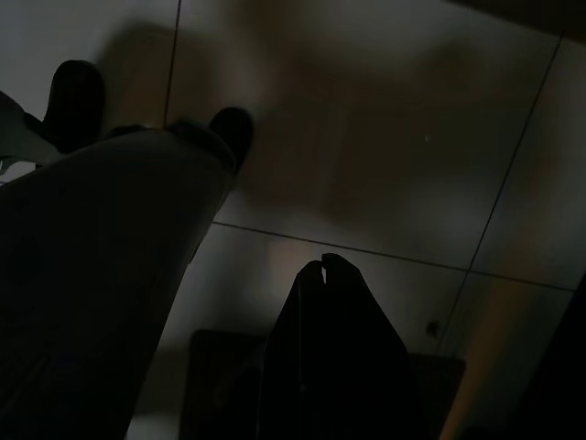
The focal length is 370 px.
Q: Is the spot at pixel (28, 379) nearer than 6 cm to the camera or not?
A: No
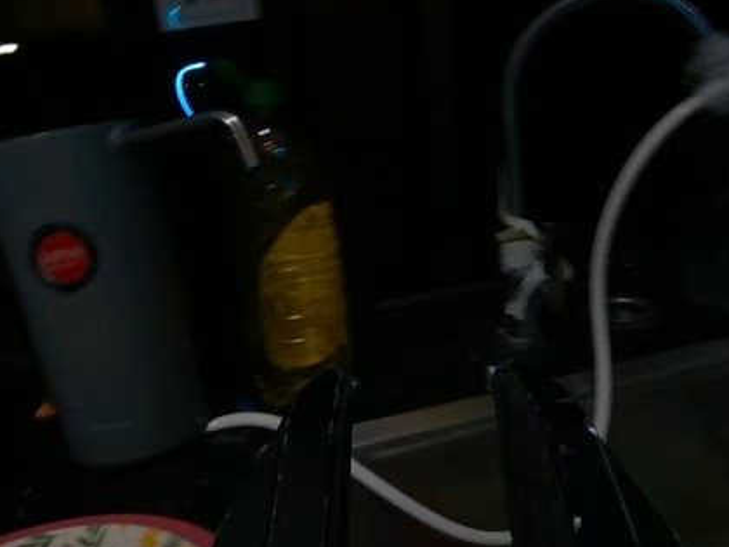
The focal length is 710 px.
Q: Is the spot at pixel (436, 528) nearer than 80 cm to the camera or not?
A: Yes
